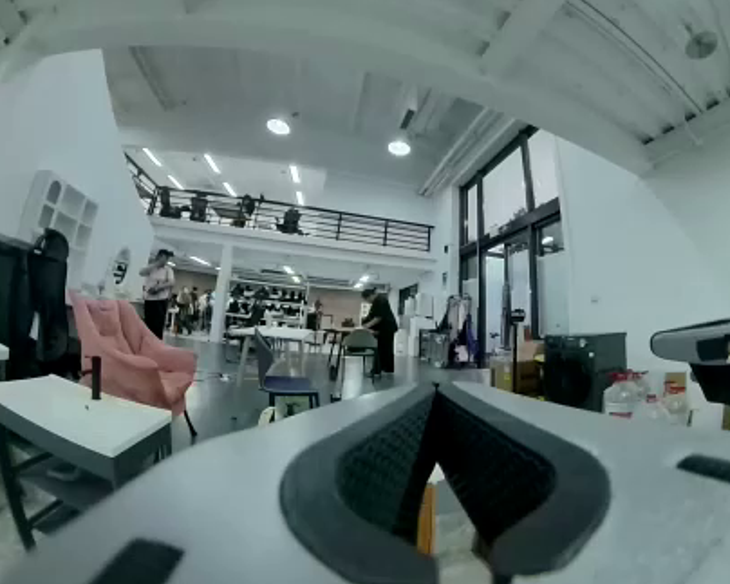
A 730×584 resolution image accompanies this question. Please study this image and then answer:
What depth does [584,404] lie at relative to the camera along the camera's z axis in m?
1.654

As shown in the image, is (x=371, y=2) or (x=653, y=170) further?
(x=653, y=170)

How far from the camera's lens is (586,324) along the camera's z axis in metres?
2.363

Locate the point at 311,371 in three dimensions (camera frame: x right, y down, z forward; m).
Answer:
(-0.849, 1.245, 4.350)

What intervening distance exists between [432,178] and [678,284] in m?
5.792

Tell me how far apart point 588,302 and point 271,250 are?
20.556 feet

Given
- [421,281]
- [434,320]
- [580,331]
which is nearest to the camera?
[580,331]

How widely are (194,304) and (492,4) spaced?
8622mm

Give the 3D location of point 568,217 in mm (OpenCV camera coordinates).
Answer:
(2428, -853, 2603)

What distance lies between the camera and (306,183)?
7855 millimetres

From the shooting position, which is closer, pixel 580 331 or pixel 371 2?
pixel 371 2

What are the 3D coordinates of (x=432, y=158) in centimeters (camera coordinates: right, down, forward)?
(167.6, -349.3, 638.1)

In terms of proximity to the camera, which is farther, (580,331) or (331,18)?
(580,331)

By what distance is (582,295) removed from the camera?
7.944 feet

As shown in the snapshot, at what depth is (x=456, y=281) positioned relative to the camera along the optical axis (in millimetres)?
6045

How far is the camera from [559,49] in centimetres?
94.4

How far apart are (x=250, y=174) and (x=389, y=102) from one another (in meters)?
5.137

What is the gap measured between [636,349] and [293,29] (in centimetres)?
356.6

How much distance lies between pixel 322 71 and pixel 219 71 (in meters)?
2.304

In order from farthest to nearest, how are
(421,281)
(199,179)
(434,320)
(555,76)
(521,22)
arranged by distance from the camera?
(199,179)
(421,281)
(434,320)
(555,76)
(521,22)

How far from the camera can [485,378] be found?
3.983 meters

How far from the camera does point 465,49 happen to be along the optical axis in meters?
1.155

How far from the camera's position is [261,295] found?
6.501 metres
